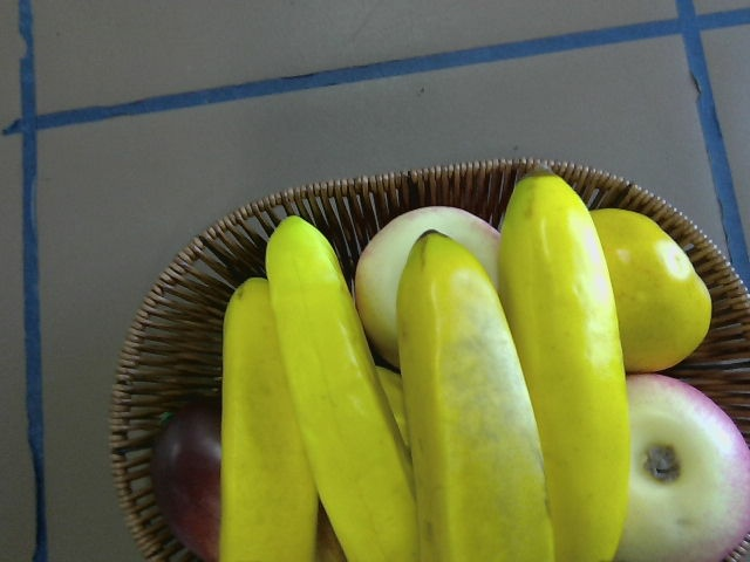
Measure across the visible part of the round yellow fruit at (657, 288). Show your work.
Physical size ~ 6.6 cm
Endpoints: (641, 214), (674, 364)
Size in pixels = sqrt((674 - 641)**2 + (364 - 214)**2) = 154 px
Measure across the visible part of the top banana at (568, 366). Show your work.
Physical size ~ 3.5 cm
Endpoints: (525, 375), (622, 355)
Size in pixels = sqrt((622 - 525)**2 + (375 - 355)**2) = 99 px
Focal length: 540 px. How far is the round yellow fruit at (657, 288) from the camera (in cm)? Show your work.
Depth = focal length * physical size / size in pixels = 540 * 6.6 / 154 = 23.1 cm
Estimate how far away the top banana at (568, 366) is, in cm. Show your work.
Depth = focal length * physical size / size in pixels = 540 * 3.5 / 99 = 19.1 cm
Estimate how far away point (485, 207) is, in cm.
28.1
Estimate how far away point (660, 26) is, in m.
0.315
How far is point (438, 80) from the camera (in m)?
0.320
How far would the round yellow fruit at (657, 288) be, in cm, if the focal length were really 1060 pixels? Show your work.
Depth = focal length * physical size / size in pixels = 1060 * 6.6 / 154 = 45.4 cm
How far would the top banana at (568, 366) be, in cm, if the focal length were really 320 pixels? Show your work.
Depth = focal length * physical size / size in pixels = 320 * 3.5 / 99 = 11.3 cm
